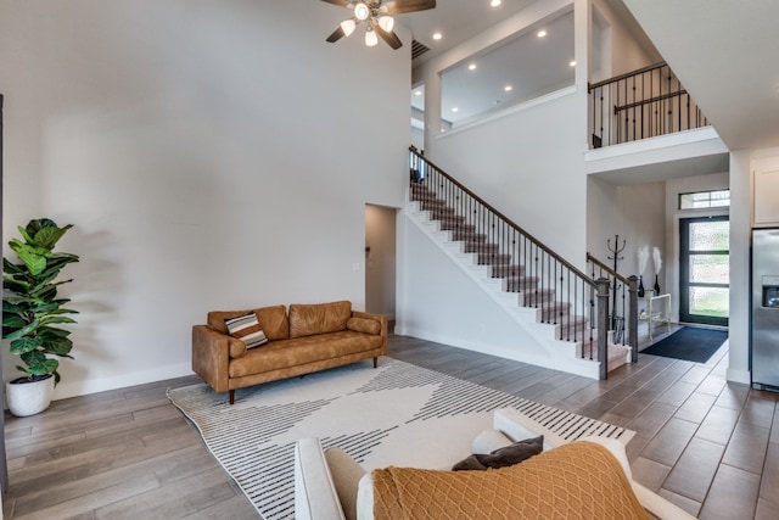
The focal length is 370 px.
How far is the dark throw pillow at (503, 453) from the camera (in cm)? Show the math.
Edges: (451, 470), (543, 445)
Actual size: about 32.3 cm
Apparent size = sqrt((543 - 451)^2 + (470 - 445)^2) = 95 px
Depth = focal length * actual size / apparent size = 370 * 32.3 / 95 = 125.8 cm
